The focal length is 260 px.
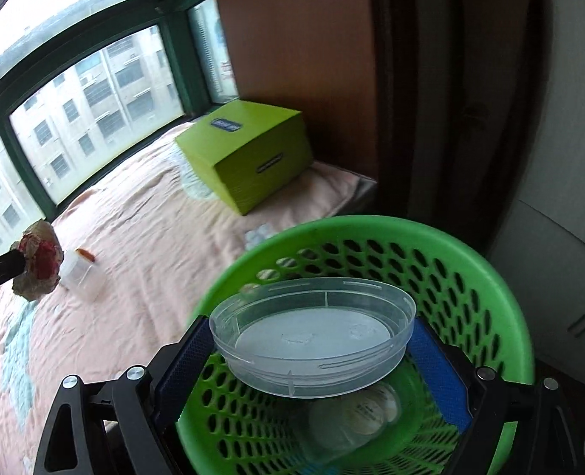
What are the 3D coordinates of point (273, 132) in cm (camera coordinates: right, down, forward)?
(-2.5, -13.2, 31.1)

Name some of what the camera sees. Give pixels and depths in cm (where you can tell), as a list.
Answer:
- basket [471, 279]: 18.0 cm
- clear round plastic lid [312, 337]

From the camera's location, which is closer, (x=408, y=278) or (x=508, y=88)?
(x=408, y=278)

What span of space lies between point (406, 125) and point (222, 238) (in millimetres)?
284

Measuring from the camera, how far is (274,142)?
1.052 feet

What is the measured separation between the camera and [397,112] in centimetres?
27.9

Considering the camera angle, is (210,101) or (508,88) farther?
(210,101)

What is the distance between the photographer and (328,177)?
35.9cm

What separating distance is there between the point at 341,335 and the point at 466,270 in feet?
0.452

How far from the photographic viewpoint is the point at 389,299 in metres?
0.132

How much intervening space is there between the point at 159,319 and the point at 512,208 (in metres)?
0.619

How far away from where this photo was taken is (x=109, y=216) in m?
0.457

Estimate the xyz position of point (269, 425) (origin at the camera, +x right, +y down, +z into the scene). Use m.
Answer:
(-0.028, 0.197, 0.223)

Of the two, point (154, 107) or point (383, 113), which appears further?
point (154, 107)

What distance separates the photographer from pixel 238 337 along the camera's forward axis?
0.417ft

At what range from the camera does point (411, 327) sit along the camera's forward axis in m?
0.105

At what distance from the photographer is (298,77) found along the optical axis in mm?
320

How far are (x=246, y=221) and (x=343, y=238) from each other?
0.450ft
